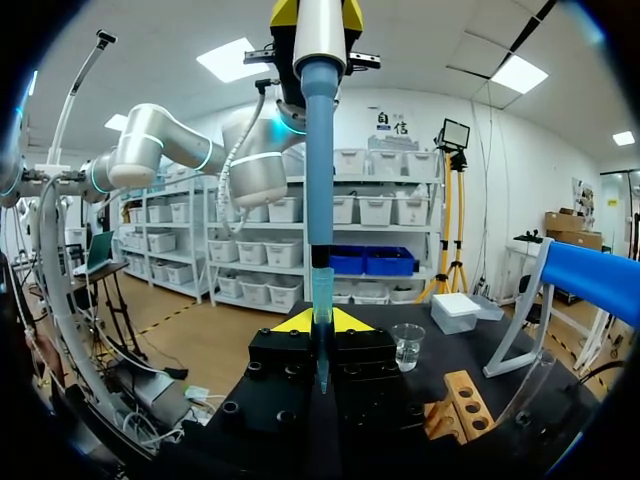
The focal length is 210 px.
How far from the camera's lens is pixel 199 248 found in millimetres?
2554

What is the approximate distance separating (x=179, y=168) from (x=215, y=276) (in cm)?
154.7

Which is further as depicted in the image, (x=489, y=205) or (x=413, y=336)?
(x=489, y=205)

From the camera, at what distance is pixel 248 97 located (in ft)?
7.498

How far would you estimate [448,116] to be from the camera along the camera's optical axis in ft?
6.437

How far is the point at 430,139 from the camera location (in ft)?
6.697

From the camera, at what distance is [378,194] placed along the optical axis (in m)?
2.122

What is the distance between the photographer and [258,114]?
0.865 feet

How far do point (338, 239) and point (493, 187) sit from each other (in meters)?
2.061

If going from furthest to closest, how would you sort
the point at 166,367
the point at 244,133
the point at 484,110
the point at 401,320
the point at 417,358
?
1. the point at 484,110
2. the point at 166,367
3. the point at 401,320
4. the point at 417,358
5. the point at 244,133

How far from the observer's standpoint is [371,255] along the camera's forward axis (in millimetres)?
2064

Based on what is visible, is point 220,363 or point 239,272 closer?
point 220,363

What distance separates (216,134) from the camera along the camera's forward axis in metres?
2.498

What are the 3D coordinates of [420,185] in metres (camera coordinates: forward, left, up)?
(1.493, -0.747, 0.374)

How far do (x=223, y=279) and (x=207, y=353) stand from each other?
98.2 centimetres

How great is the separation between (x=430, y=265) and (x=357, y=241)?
83.6cm

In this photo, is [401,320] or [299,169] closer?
[401,320]

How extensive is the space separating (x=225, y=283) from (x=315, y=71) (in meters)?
2.423

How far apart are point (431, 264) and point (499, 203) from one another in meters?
1.298

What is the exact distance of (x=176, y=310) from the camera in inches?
73.14

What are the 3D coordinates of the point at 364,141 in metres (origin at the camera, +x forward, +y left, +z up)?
(2.180, -0.450, 1.031)

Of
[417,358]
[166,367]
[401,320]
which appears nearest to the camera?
[417,358]

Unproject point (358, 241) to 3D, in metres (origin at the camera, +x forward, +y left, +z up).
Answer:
(2.306, -0.376, -0.086)
